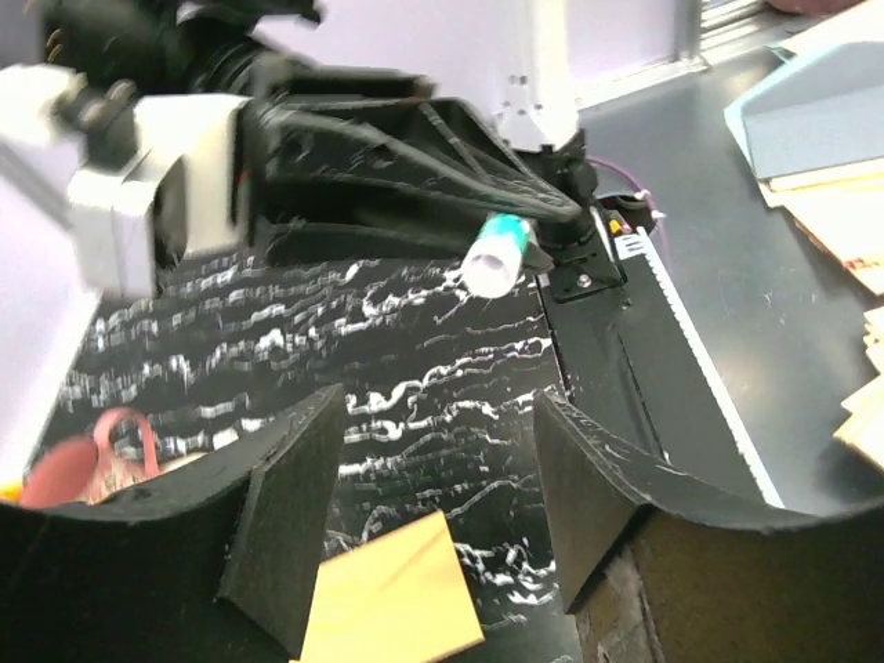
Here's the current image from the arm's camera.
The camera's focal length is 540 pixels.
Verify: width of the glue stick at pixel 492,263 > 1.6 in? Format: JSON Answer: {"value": false}
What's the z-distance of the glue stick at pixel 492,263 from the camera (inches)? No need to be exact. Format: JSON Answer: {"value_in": 8}
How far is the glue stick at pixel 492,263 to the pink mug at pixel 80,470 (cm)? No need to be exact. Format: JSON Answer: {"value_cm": 49}
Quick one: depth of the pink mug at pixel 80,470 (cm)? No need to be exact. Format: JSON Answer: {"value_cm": 49}
